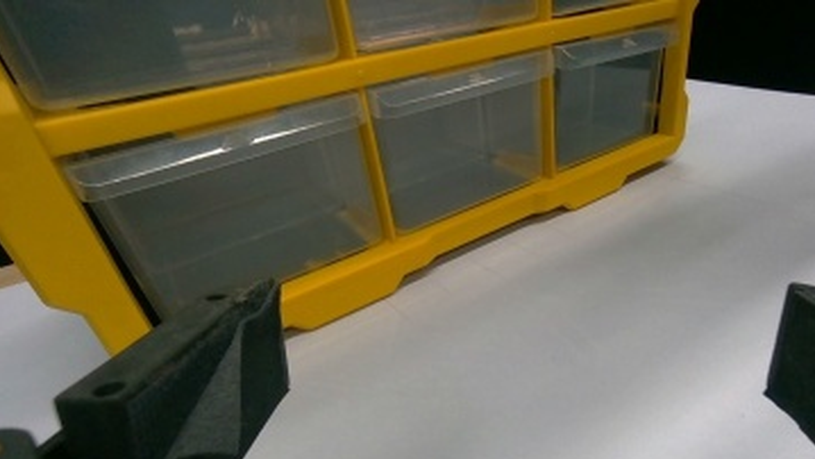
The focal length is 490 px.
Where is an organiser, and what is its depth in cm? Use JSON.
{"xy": [230, 207], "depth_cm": 21.6}
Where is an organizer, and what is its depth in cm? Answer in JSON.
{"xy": [312, 173], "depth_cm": 23.3}
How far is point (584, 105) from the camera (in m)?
0.33
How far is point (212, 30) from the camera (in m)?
0.19
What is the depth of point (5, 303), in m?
0.31
